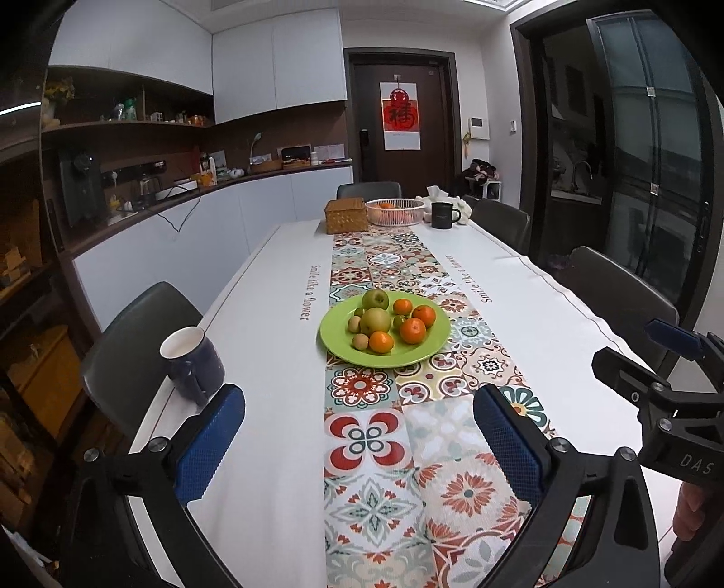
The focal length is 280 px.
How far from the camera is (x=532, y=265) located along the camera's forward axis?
68.5 centimetres

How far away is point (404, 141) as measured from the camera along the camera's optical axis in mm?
2167

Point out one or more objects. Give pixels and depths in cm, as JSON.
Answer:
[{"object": "green plate", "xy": [428, 351], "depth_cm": 39.8}, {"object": "white basket", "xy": [395, 211], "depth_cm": 103.0}, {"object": "black mug", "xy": [442, 215], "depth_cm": 98.7}, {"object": "green apple", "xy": [374, 299], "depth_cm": 49.4}, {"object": "dark blue mug", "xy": [192, 364], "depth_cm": 32.8}, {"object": "wicker box", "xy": [345, 216], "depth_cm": 99.9}]

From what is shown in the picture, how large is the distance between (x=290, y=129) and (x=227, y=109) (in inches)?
22.23

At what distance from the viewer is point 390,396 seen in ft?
1.166

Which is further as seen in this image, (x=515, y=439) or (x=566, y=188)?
(x=566, y=188)

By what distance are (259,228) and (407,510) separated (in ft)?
7.134

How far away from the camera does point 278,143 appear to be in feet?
6.375

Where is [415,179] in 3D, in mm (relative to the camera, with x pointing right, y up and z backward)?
(524, 1191, -2366)

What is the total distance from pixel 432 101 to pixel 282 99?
1.347m

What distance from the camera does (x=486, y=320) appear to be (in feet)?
1.592

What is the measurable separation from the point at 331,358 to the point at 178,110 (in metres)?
2.283

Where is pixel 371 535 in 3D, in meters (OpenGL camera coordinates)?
(0.012, -0.217, -0.198)

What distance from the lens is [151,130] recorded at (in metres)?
1.078

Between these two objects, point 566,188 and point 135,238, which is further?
point 566,188

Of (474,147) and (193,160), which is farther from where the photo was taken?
(474,147)

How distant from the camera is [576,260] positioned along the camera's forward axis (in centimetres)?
54.5

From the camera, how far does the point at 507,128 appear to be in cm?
162.4
